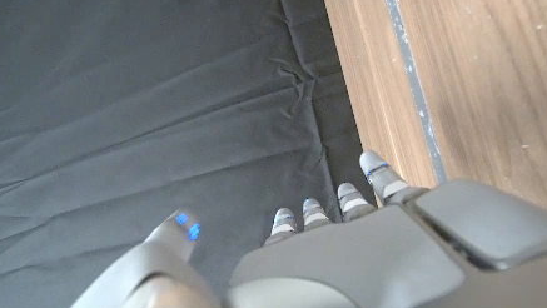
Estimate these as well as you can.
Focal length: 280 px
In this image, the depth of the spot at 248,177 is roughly 52 cm.
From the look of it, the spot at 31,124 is 61 cm from the camera.
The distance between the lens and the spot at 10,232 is 58 cm.
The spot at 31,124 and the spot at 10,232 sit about 21 cm from each other.
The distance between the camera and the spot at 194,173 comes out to 54 cm.
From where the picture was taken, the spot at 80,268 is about 55 cm away.
